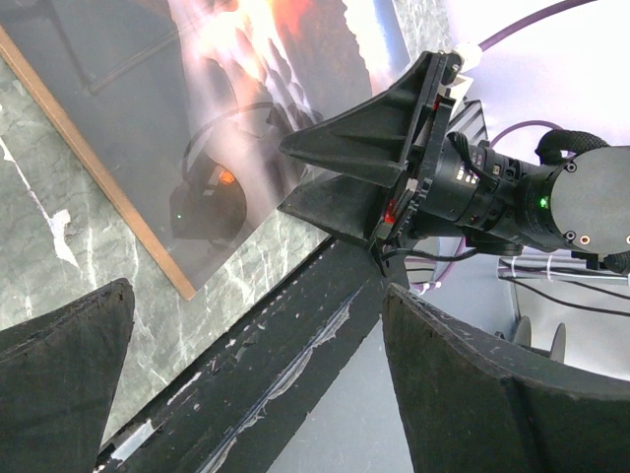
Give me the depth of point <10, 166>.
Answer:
It's about 20.4 cm away.
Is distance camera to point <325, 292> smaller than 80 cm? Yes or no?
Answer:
yes
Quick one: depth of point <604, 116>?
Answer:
Looks like 62.7 cm.
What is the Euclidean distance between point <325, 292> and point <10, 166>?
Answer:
Just about 27.7 cm.
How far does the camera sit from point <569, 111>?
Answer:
Maybe 64.7 cm.
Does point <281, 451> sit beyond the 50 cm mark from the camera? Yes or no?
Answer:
no
